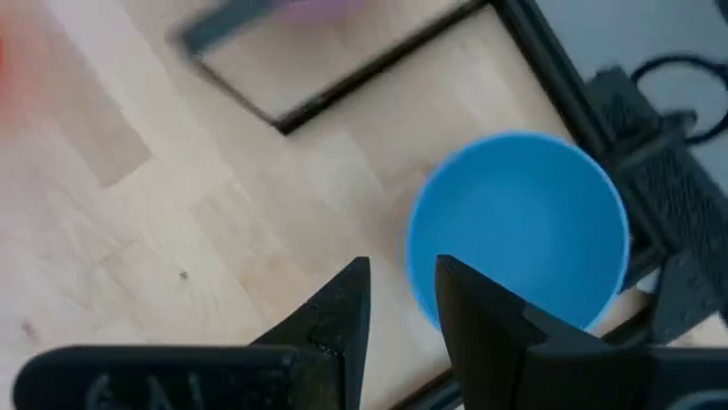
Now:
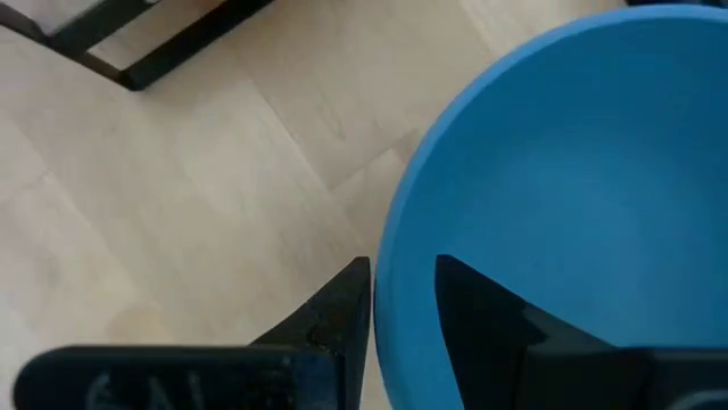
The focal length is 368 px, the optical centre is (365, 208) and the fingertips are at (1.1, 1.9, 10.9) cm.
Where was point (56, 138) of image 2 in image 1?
[240, 159]
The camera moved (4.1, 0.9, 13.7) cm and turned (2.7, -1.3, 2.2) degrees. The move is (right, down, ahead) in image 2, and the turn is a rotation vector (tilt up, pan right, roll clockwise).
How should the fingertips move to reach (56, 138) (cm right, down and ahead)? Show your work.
Same point in image 1: (240, 159)
Lens distortion: small
Corrected for the turn = (240, 159) rotated by (-2.7, 1.3, -2.2) degrees = (248, 181)
Disparity in x = 248 − 56 = 192 px
Pixels from centre = 248 − 365 = -117 px
Depth = (focal length × move right − pixels from centre × move ahead) / disparity = (368 × 4.1 − (-117) × 13.7) / 192 = (1508.8 − (-1602.9)) / 192 = 3111.7 / 192 = 16.2 cm
Right of the camera ≈ -13.8 cm
Down from the camera ≈ -3.1 cm
Offset = (right, down, depth) − fingertips = (-13.8, -3.1, 16.2) − (1.1, 1.9, 10.9) = (-14.9, -5.0, 5.3) cm
Would closing now pinch that exact spot? no
